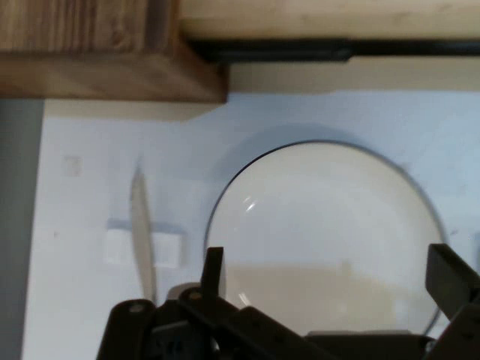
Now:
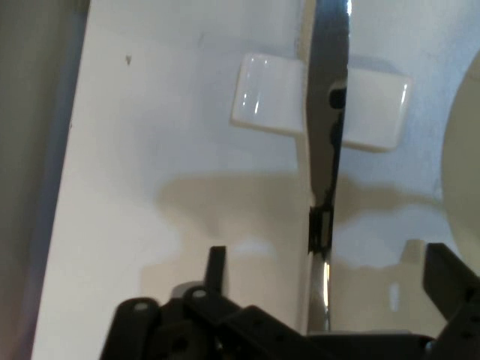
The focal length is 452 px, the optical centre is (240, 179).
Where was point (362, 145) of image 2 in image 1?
[166, 269]
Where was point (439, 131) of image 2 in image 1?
[202, 257]
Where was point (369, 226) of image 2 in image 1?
hidden
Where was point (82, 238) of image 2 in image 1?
[35, 336]
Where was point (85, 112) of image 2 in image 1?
[33, 265]
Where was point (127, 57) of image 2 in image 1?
[55, 233]
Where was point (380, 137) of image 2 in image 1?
[172, 265]
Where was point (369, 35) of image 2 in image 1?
[166, 213]
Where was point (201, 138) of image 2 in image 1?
[92, 273]
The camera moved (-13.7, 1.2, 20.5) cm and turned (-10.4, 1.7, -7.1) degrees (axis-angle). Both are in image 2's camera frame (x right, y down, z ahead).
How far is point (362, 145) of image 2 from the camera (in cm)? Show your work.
In image 1: (166, 269)
Lens distortion: small
With the camera's turn undone = (166, 269) rotated by (10.4, -1.7, 7.1) degrees = (148, 176)
Parallax in x = 148 - 362 = -214 px
Pixels from centre = 148 - 240 = -92 px
Depth = (focal length · move right - pixels from centre · move ahead) / parallax = (452 · (-13.7) - (-92) · 20.5) / (-214) = (-6192.4 - (-1886)) / (-214) = -4306.4 / (-214) = 20.1 cm
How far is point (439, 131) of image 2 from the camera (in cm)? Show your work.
In image 1: (202, 257)
Lens distortion: small
With the camera's turn undone = (202, 257) rotated by (10.4, -1.7, 7.1) degrees = (185, 168)
Parallax in x = 185 - 439 = -254 px
Pixels from centre = 185 - 240 = -55 px
Depth = (focal length · move right - pixels from centre · move ahead) / parallax = (452 · (-13.7) - (-55) · 20.5) / (-254) = (-6192.4 - (-1127.5)) / (-254) = -5064.9 / (-254) = 19.9 cm
